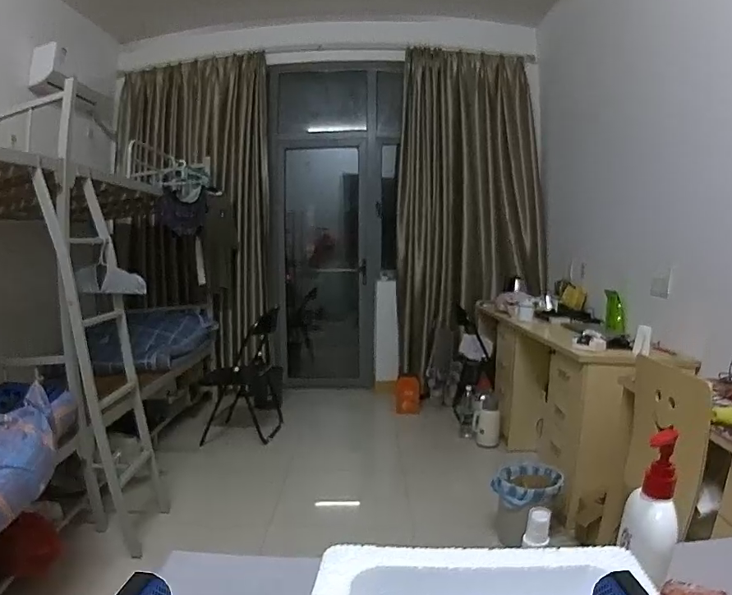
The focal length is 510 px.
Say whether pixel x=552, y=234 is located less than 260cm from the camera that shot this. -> No
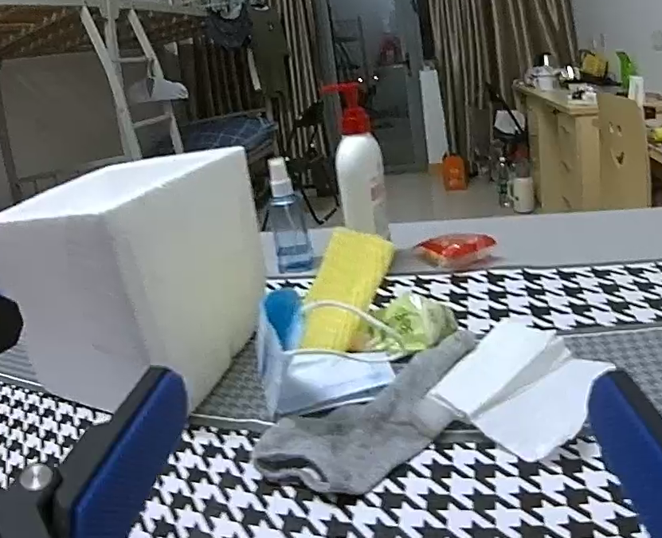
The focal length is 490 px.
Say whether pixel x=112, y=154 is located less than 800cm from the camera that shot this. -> Yes
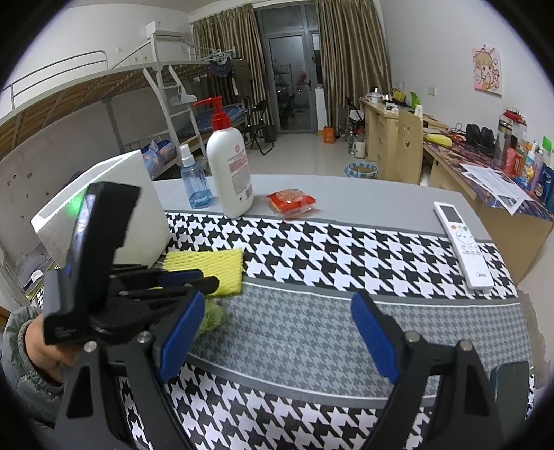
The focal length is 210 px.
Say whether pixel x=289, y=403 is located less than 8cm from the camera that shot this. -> No
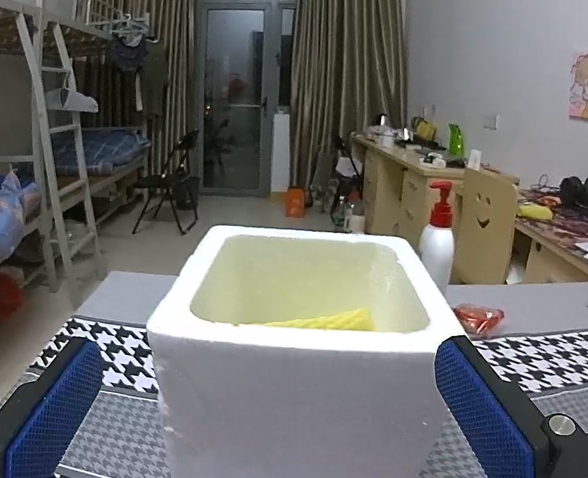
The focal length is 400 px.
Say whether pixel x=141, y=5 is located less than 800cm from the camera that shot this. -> Yes
